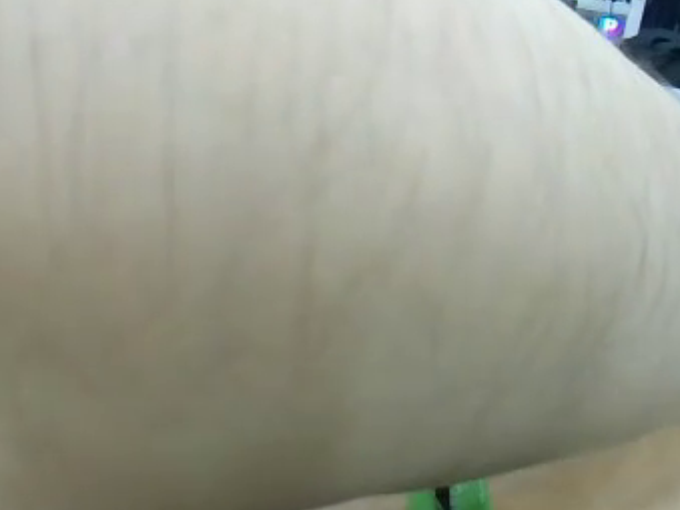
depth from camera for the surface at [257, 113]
About 7.2 cm.
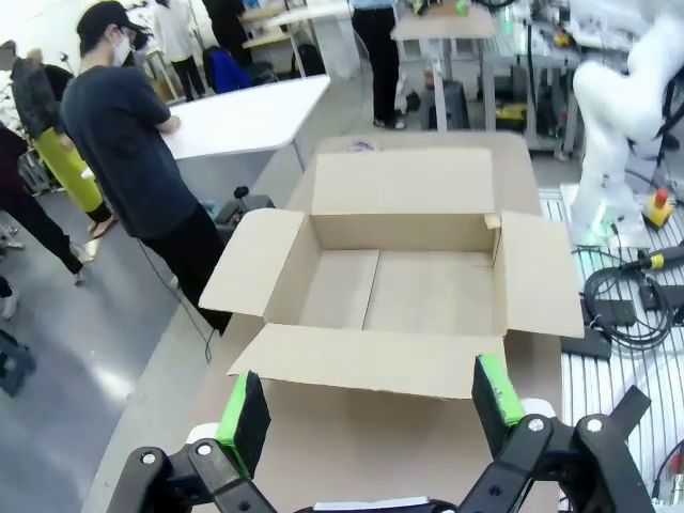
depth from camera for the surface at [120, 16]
About 94.2 cm.
